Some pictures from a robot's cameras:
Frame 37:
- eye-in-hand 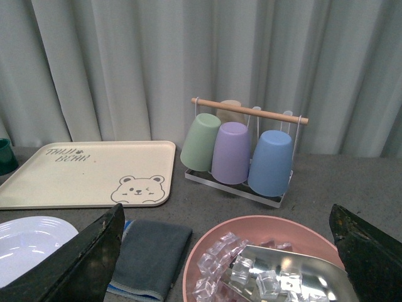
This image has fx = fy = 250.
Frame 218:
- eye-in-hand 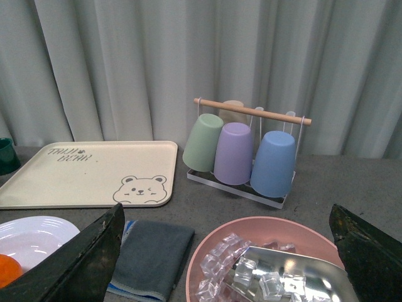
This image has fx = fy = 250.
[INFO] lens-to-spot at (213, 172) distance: 544 millimeters
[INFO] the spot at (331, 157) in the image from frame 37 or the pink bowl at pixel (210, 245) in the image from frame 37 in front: The pink bowl at pixel (210, 245) in the image from frame 37
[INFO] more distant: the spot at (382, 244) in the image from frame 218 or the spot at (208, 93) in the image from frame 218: The spot at (208, 93) in the image from frame 218
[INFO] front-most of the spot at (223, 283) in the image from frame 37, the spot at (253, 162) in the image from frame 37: The spot at (223, 283) in the image from frame 37
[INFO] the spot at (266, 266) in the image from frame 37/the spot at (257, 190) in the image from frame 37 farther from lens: The spot at (257, 190) in the image from frame 37
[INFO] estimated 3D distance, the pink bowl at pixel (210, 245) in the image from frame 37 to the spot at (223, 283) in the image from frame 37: 48 millimeters
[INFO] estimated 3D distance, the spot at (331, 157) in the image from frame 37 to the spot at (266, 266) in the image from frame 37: 498 millimeters
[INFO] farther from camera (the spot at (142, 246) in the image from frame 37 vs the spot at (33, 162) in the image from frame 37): The spot at (33, 162) in the image from frame 37
